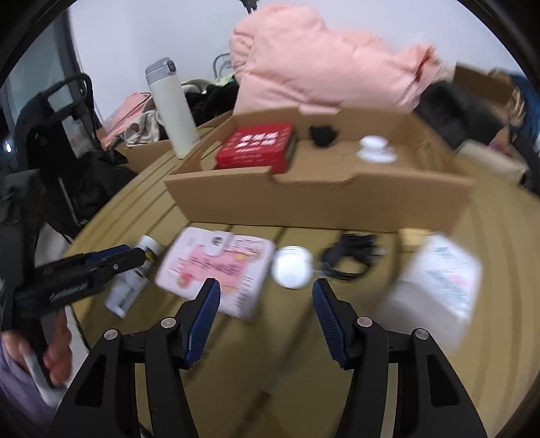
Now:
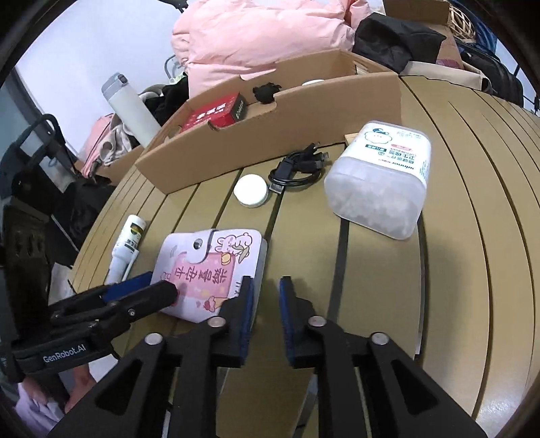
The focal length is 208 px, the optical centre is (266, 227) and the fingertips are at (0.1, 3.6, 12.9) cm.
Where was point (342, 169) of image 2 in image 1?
[404, 299]
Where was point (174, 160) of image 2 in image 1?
[211, 195]
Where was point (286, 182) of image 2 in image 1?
[334, 274]
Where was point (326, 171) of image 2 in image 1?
[374, 266]
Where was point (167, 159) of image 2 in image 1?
[203, 189]
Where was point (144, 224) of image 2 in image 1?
[160, 249]
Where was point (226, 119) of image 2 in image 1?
[277, 157]
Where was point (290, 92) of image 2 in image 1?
[369, 172]
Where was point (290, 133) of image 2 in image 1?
[351, 213]
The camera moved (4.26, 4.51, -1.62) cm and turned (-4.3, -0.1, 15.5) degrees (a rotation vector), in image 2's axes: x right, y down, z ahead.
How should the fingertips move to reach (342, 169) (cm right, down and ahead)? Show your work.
Match in image 1: (404, 299)
Lens distortion: too large to triangulate
Depth ≈ 11.6 cm
Right of the camera ≈ 4.6 cm
Down from the camera ≈ -3.5 cm
Offset = (right, down, depth) - fingertips = (4.6, -3.5, 11.6) - (0.1, 3.6, 12.9) = (4.5, -7.1, -1.3) cm
Would closing now pinch that exact spot? no
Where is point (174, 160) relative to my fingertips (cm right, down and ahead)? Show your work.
Match in image 1: (211, 195)
Lens distortion: too large to triangulate
Depth ≈ 21.1 cm
Right of the camera ≈ -10.5 cm
Down from the camera ≈ -7.7 cm
Offset = (right, down, depth) - fingertips = (-10.5, -7.7, 21.1) - (0.1, 3.6, 12.9) = (-10.6, -11.3, 8.2) cm
Would closing now pinch that exact spot? no
